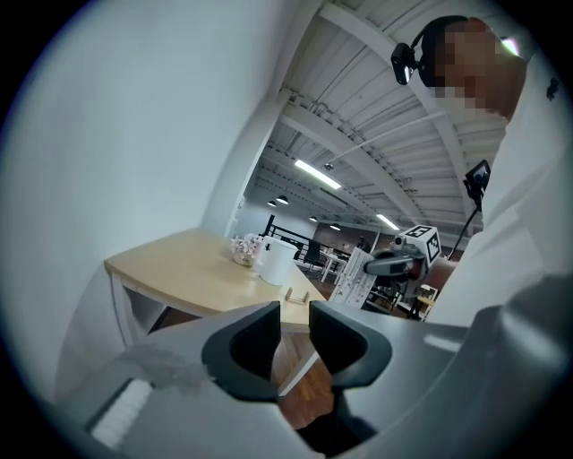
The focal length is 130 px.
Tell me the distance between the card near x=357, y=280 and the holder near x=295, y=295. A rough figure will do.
0.5 meters
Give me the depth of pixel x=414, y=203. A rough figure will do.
2.6 meters
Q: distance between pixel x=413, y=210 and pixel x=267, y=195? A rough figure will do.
3.9 meters
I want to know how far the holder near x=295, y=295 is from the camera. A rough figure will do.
0.6 meters
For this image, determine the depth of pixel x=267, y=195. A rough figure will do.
3.8 meters
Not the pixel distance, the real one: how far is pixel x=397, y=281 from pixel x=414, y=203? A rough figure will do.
3.7 meters
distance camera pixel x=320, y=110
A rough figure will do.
1.6 meters
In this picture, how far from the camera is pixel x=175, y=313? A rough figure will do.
0.3 meters
